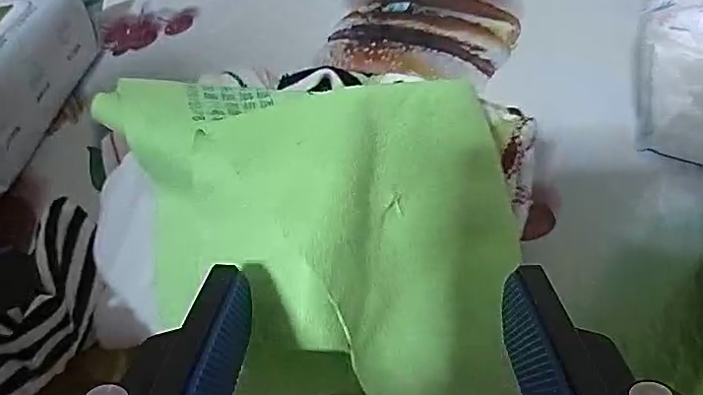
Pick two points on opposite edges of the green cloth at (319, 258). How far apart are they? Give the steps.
Physical span ≈ 8.6 cm
Edges: (157, 257), (517, 260)
Apparent span = √((517 - 157)² + (260 - 257)²) = 360 px
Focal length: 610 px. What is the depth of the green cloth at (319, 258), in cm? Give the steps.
Distance = focal length × physical span / apparent span = 610 × 8.6 / 360 = 14.6 cm
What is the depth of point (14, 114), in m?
0.279
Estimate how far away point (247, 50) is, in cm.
31.4
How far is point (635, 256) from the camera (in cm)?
18.4
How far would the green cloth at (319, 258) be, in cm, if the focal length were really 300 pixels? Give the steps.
Distance = focal length × physical span / apparent span = 300 × 8.6 / 360 = 7.2 cm
